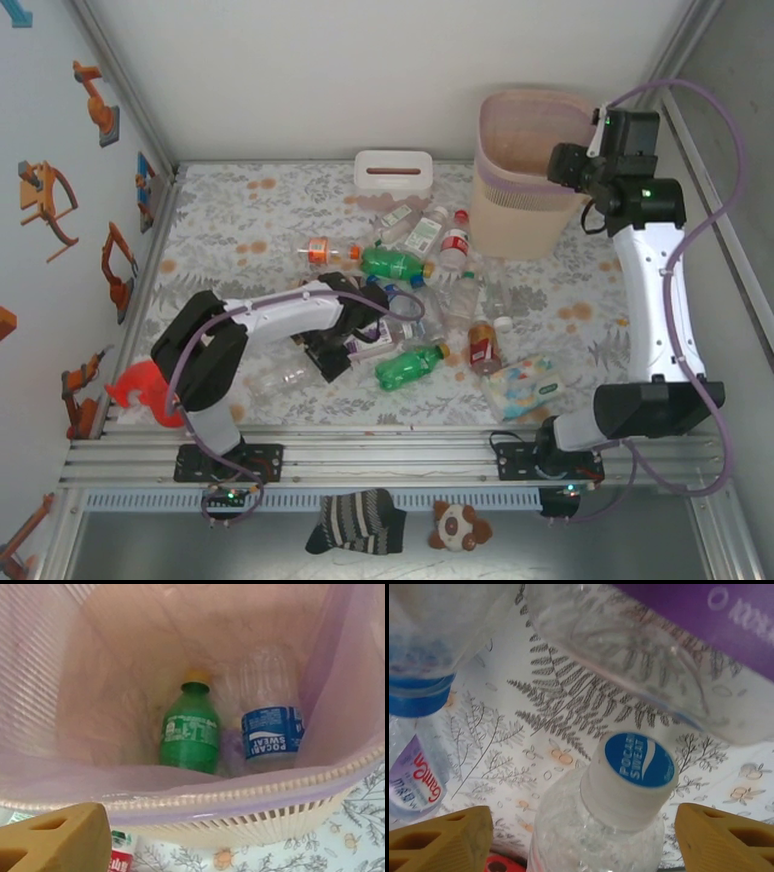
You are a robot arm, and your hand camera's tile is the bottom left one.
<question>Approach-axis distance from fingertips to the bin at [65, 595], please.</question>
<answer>24.8 centimeters</answer>
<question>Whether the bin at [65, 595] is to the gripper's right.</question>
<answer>no</answer>
